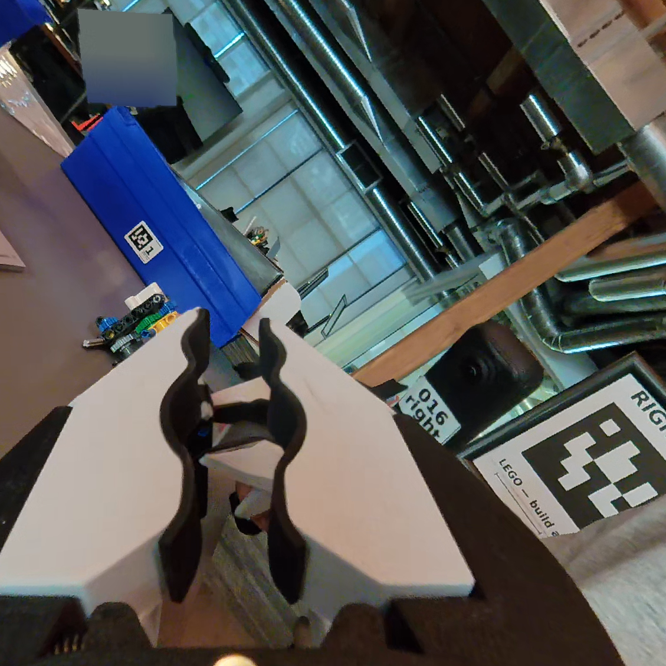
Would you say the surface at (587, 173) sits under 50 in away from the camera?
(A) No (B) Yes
A
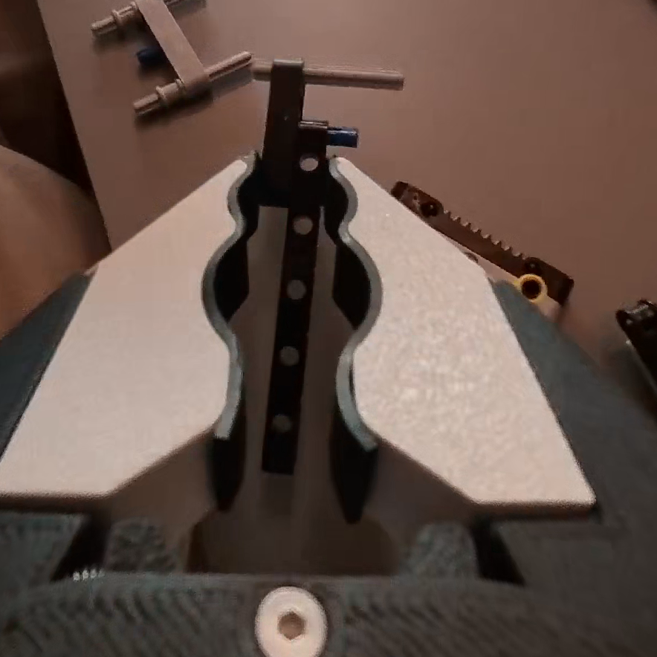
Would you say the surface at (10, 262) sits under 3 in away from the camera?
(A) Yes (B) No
B
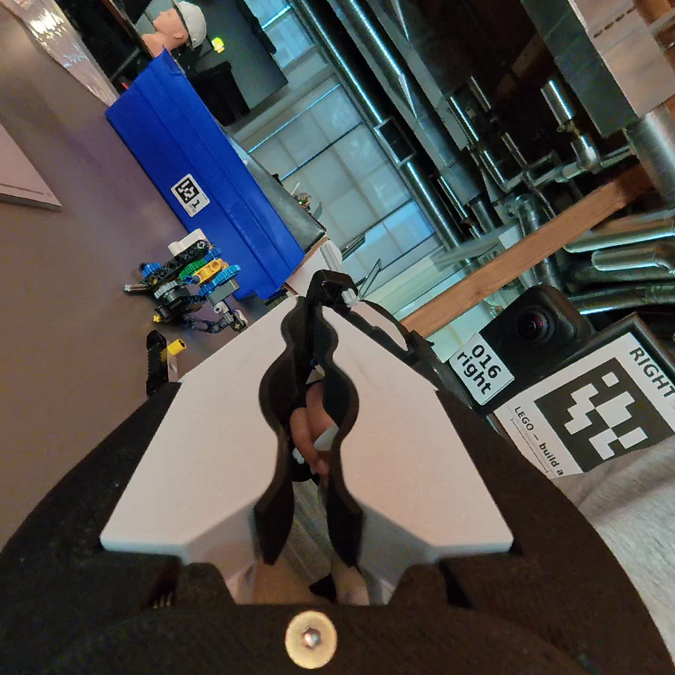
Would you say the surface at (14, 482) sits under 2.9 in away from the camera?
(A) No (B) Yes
A
